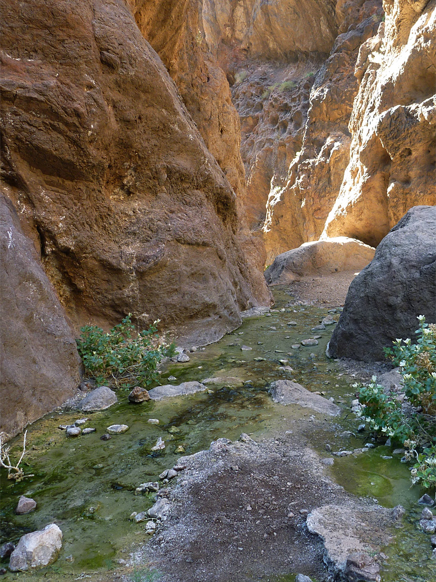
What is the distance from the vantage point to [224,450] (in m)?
2.53

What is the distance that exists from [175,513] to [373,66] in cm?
1491

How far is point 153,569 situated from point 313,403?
186 cm

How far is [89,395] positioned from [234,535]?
6.63ft

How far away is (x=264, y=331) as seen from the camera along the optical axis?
20.2 ft

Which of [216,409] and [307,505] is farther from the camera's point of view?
[216,409]

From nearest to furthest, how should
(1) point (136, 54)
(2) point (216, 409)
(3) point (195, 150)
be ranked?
(2) point (216, 409), (1) point (136, 54), (3) point (195, 150)

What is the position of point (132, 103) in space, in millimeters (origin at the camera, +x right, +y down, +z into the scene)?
(-997, -2179, 4926)

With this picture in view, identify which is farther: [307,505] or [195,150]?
[195,150]

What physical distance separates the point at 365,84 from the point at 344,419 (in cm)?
1351

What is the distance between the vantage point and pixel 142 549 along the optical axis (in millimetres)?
1716

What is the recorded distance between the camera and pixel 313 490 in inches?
81.1

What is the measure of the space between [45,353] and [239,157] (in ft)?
23.8

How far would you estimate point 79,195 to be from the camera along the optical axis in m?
4.59

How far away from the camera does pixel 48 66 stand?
4109 millimetres

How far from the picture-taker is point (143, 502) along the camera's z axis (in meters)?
2.07

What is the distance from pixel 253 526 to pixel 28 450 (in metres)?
1.53

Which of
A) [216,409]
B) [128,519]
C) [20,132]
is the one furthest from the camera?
[20,132]

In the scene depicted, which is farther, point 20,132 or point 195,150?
point 195,150

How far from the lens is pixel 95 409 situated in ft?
10.8

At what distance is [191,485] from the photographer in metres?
2.17

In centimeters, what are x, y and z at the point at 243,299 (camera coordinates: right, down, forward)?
(46, 15, 755)

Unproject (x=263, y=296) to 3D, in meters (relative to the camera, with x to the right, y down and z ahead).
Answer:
(0.92, 0.10, 8.53)
